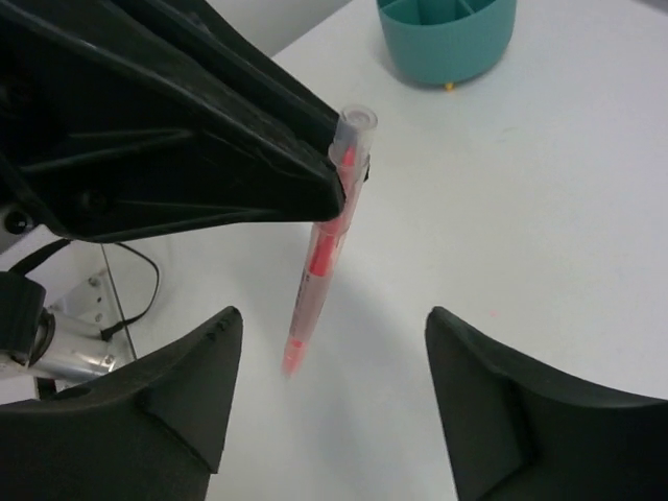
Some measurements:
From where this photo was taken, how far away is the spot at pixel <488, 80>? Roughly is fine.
Around 47 cm.
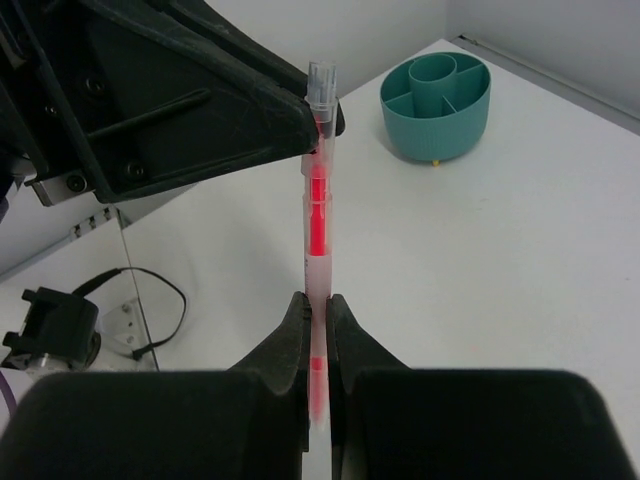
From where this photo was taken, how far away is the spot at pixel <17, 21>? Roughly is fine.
Around 12 cm.
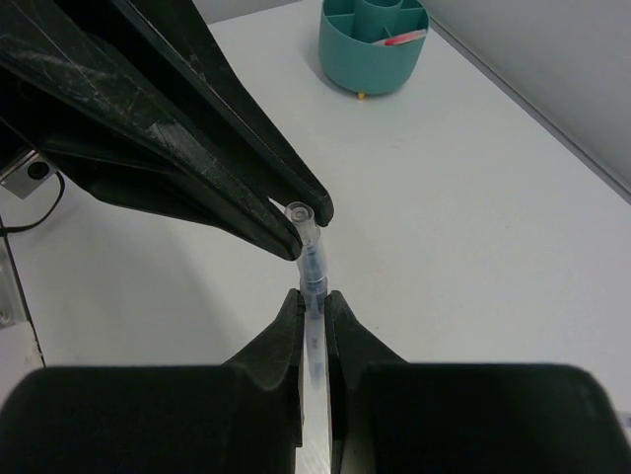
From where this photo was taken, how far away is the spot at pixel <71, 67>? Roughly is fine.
Around 8 cm.
